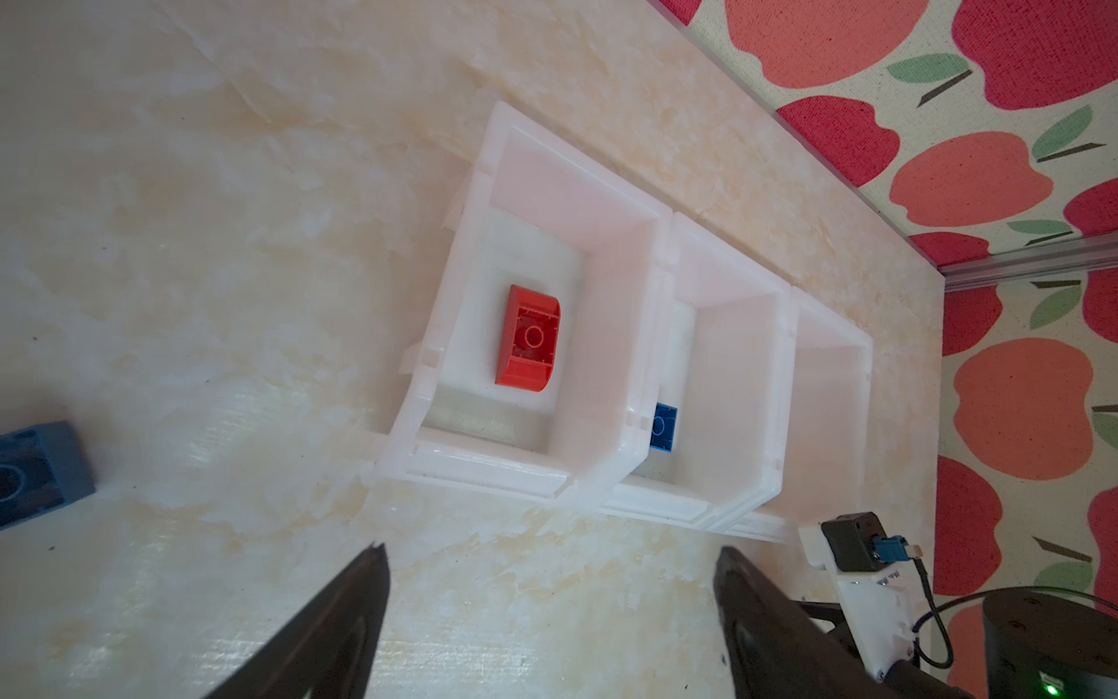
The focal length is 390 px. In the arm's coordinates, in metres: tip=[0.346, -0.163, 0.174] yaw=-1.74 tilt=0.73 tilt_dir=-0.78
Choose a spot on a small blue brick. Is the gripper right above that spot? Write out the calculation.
Small blue brick: at (665, 442)
Spot straight below the gripper: (435, 472)
Offset right in the image ≈ 0.172 m
Offset up in the image ≈ 0.002 m
Image right, in the arm's axes = (cos(yaw), sin(yaw)) = (cos(-1.74), sin(-1.74)) = (-0.168, -0.986)
Image up, in the arm's axes = (-sin(yaw), cos(yaw)) = (0.986, -0.168)
Move = offset right × image right + offset up × image up = 0.172 × (-0.168, -0.986) + 0.002 × (0.986, -0.168) = (-0.027, -0.170) m
New position = tip + move = (0.346, -0.163) + (-0.027, -0.170) = (0.319, -0.333) m
Length of the move = √((-0.027)² + (-0.170)²) = 0.172 m
Lined up (within 0.02 m)? 0.172 ≥ 0.02, so no
